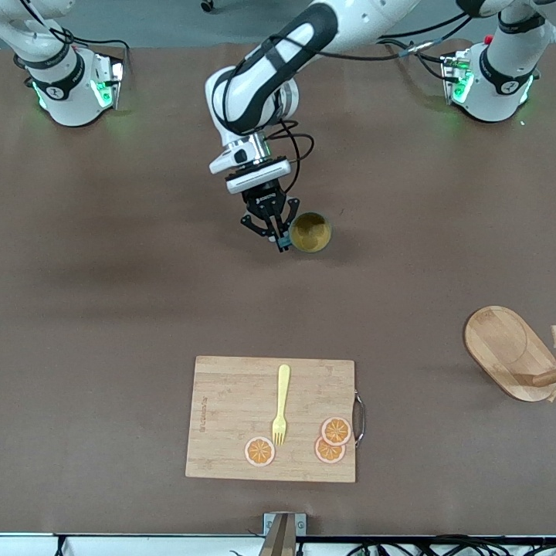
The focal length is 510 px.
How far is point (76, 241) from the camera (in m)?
1.181
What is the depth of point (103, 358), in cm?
108.3
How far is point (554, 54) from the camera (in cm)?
134.9
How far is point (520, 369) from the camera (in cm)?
104.4
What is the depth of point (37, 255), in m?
1.169
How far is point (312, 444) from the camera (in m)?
0.993
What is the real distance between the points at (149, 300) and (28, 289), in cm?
27.5
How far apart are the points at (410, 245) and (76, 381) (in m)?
0.786
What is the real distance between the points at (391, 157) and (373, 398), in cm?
58.5
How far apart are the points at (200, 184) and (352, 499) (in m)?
0.771
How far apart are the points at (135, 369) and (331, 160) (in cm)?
66.8
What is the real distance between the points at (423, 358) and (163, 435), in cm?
55.8
